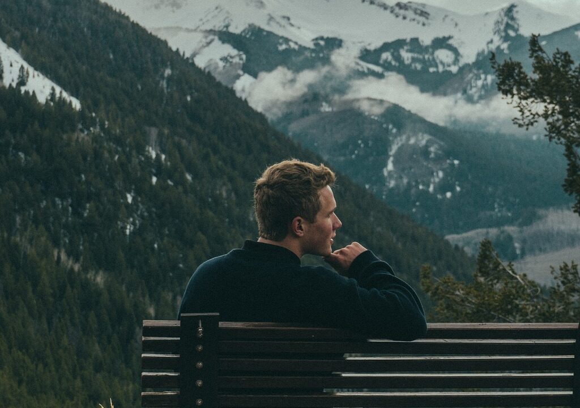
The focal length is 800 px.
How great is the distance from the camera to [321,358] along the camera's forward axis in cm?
457

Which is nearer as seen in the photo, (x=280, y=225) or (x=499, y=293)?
(x=280, y=225)

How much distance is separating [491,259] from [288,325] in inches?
831

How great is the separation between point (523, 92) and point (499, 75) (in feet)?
2.66

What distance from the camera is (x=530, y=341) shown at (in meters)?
4.60

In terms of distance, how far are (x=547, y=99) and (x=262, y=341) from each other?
17.6 meters

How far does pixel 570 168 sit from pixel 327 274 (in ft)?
51.0

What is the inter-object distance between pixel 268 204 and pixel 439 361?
1293mm

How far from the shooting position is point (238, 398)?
4.50m

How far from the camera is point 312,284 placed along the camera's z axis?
4453 millimetres

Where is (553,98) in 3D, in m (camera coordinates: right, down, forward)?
(6.59, -2.62, 19.92)

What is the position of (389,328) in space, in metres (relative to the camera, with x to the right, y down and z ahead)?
(0.55, 0.68, 4.38)

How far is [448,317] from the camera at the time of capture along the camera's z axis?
2483 centimetres

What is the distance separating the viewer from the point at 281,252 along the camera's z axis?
4637 mm

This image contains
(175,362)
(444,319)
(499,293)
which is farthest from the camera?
(444,319)

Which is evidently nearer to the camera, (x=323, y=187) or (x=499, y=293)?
(x=323, y=187)

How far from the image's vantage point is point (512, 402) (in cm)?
467

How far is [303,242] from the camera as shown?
4645 millimetres

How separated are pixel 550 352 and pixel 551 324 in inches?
6.2

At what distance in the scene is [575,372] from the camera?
15.4 feet

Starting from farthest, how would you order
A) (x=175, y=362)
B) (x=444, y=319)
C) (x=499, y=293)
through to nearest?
(x=444, y=319), (x=499, y=293), (x=175, y=362)

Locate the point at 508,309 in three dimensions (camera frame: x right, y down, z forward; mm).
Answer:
(5844, 2812, 21344)
